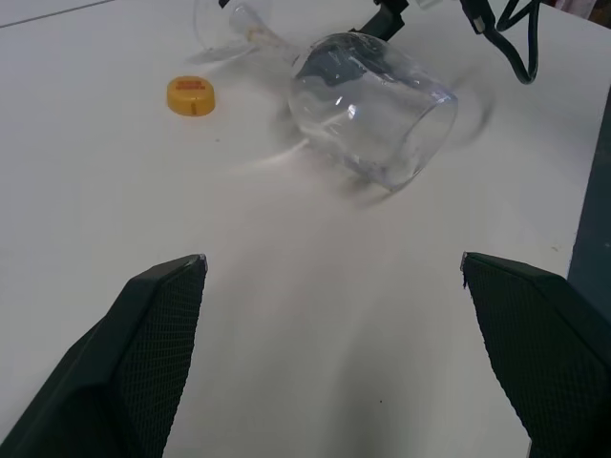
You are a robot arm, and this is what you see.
> How far is the spot at pixel [275, 259] from where the picture was taken in centimeters? Round it.
18
> Depth-wise, which is further back, the spot at pixel [173, 296] or the spot at pixel [386, 279]?
spot at pixel [386, 279]
> How far is the spot at pixel [270, 354] from me, looking through this camera in centimeters? Round it.
15
> Based on this photo, what's the distance between the spot at pixel [394, 203] and the spot at pixel [386, 279] in centimeters? Round it.
5
> In this picture, how far from the camera is the spot at pixel [605, 218] in centimeters? Round it.
24
